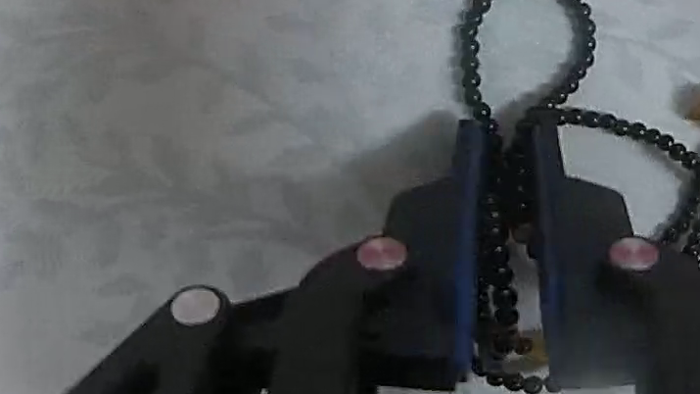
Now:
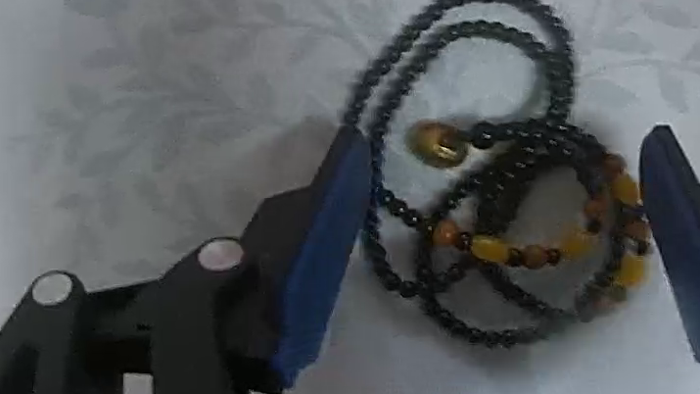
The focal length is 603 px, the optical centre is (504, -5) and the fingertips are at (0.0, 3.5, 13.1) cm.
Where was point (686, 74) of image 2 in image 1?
[646, 54]
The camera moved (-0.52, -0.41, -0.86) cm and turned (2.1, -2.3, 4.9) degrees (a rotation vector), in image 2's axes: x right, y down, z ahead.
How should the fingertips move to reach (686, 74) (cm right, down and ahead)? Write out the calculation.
In image 1: (646, 54)
Lens distortion: too large to triangulate
Estimated depth ≈ 14.6 cm
Right of the camera ≈ 4.6 cm
Down from the camera ≈ 2.0 cm
From the fingertips = (right, down, depth) − fingertips = (4.6, 2.0, 14.6) − (0.0, 3.5, 13.1) = (4.6, -1.5, 1.5) cm
Is that point where the fingertips would close? no
